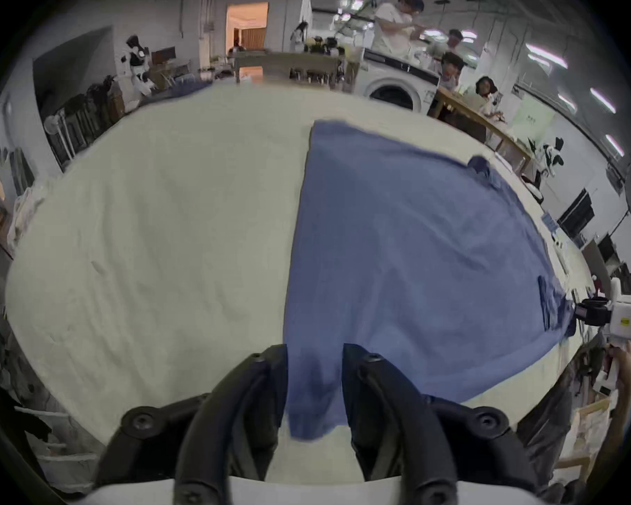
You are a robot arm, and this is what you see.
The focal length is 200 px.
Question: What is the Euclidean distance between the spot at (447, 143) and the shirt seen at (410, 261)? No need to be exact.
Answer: About 0.62 m apart.

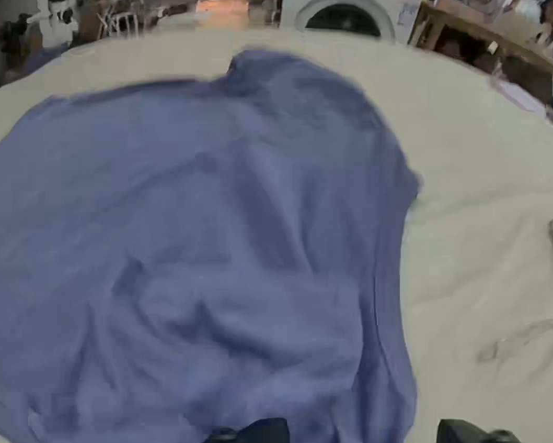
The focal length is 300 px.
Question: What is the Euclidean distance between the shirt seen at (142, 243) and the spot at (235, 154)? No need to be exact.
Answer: About 0.11 m apart.

